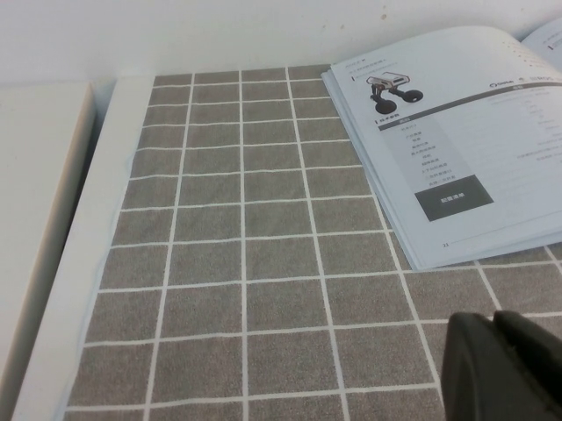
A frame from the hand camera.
Find a white ledge and give the pixel.
=> [44, 220]
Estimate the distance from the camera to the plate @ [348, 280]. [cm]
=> not in the image
Judge whether the spot at [265, 100] lies more than 20 centimetres away from the camera. Return a boolean.
=> true
